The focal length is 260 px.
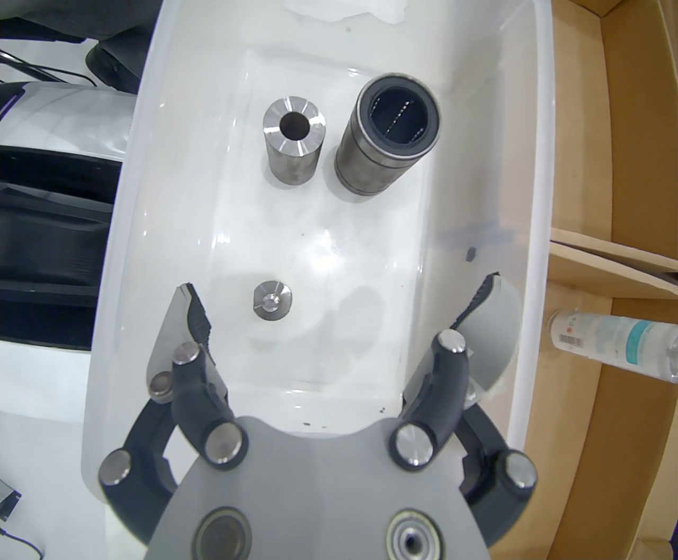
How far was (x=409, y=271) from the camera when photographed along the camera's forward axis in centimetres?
21.7

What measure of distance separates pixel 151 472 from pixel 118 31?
51.5 centimetres

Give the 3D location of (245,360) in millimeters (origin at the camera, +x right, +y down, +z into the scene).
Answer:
(-66, 71, 197)

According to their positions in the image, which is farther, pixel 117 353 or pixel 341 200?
pixel 341 200

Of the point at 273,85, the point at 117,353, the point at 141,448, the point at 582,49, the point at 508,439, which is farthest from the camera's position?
the point at 582,49

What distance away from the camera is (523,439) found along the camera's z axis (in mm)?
120

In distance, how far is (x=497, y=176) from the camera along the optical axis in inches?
5.87

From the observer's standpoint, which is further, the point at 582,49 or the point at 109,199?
the point at 109,199

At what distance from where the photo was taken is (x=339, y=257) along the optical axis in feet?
0.68

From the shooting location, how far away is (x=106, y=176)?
42.9 cm

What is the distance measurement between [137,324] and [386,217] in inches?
7.19

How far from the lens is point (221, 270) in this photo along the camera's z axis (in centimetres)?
19.3

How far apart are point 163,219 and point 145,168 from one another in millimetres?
35

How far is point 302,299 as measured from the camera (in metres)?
0.20

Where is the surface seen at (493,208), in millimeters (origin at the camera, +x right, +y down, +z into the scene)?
(100, -37, 150)

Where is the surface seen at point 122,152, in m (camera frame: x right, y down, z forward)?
(-0.327, -0.185, 0.383)

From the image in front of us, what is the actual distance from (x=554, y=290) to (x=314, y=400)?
0.25 metres

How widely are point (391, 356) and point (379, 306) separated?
0.04 m

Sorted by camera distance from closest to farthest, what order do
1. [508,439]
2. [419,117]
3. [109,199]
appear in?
[508,439]
[419,117]
[109,199]

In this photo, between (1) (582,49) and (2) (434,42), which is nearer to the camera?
(2) (434,42)

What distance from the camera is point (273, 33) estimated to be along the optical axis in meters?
0.18

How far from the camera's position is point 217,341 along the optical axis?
0.19 metres

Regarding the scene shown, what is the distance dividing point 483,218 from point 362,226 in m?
0.09
